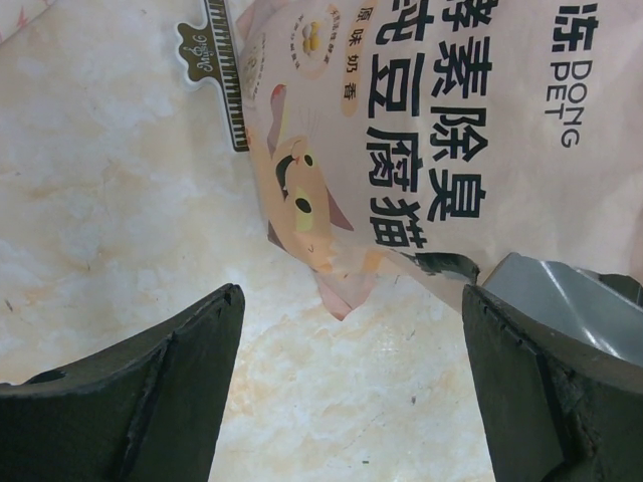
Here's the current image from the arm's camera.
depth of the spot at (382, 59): 18 cm
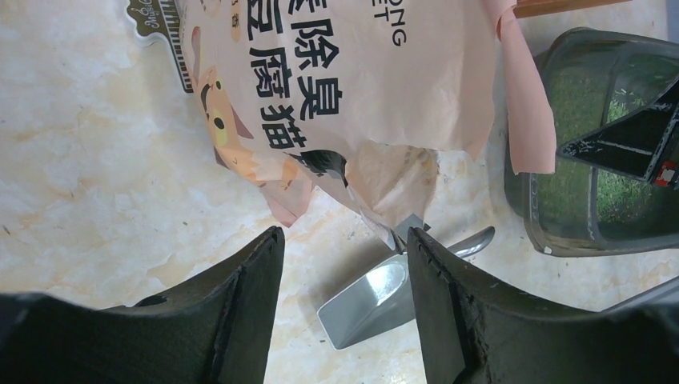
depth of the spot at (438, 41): 15 cm
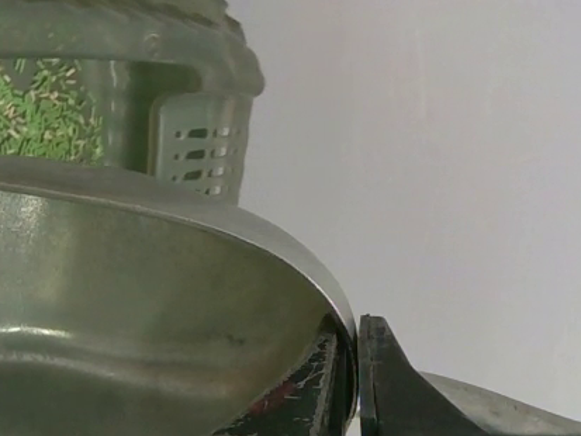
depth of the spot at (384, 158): 44 cm
